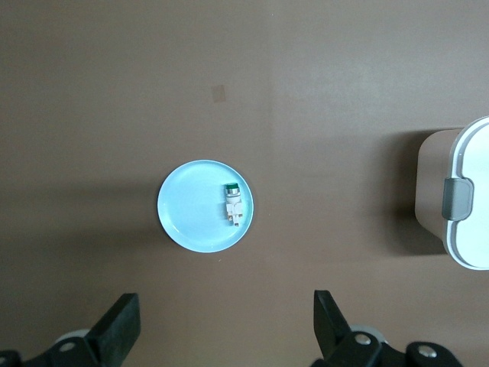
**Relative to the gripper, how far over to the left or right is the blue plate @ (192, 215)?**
3.8 inches left

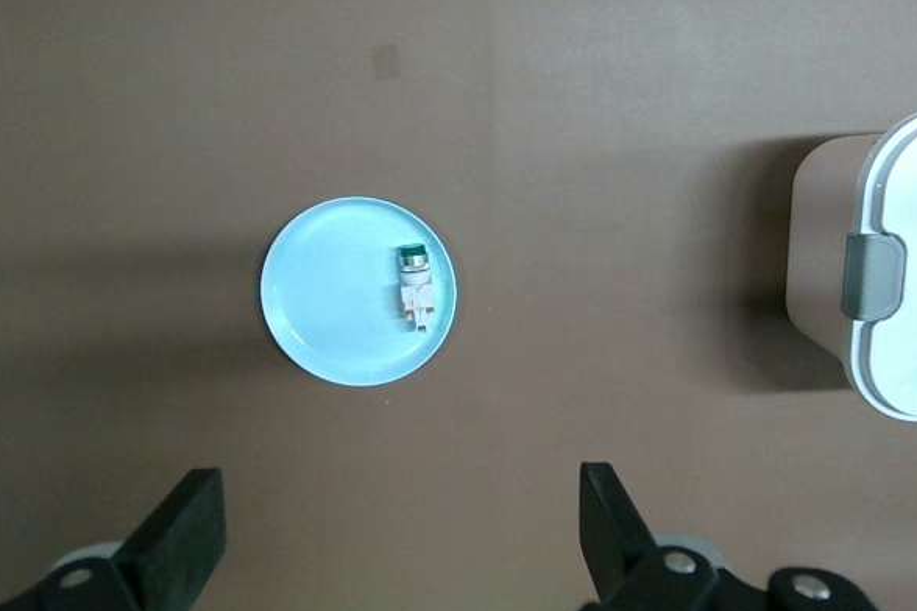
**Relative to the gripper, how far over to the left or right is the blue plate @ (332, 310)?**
3.8 inches left

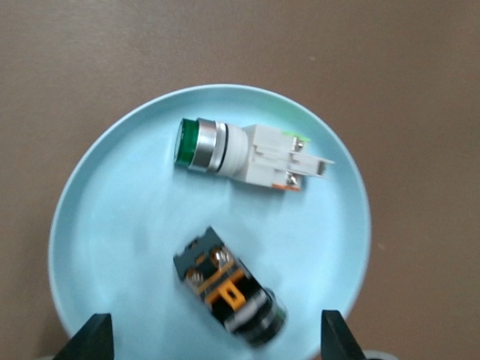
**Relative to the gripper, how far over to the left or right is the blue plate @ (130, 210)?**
2.0 inches left

